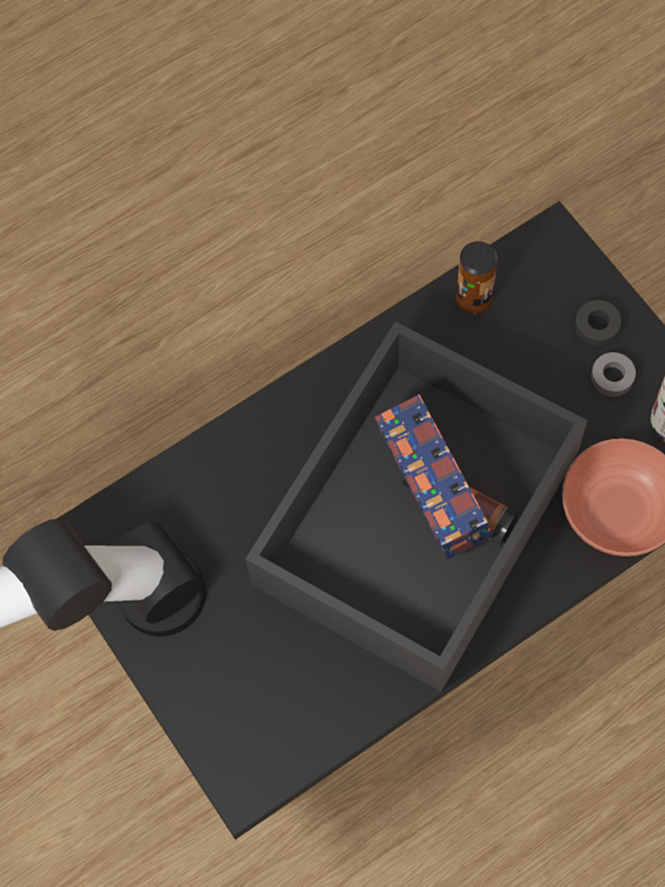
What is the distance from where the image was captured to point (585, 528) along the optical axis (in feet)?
7.777

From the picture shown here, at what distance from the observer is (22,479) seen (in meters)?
3.168

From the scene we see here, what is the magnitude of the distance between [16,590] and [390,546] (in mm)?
575

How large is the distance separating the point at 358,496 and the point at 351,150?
1.198 metres

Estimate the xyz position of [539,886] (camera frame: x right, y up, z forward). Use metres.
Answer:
(0.349, -0.745, 2.871)

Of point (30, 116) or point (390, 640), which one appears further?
point (30, 116)

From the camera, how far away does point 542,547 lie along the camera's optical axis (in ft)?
7.802

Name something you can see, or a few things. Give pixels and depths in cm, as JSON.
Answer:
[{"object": "box", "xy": [434, 476], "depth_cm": 228.8}]

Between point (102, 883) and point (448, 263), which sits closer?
point (102, 883)

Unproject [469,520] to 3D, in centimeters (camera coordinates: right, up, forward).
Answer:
(18.2, -10.1, 226.0)

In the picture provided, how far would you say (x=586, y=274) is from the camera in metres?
2.533

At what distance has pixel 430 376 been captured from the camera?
2.444 meters

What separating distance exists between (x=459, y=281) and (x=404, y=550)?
0.396 meters

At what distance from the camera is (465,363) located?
235.4cm

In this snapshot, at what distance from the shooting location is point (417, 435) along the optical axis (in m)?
2.311

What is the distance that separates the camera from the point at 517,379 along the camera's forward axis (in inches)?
97.36

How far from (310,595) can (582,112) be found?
1.563 meters

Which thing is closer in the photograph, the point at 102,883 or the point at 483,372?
the point at 483,372
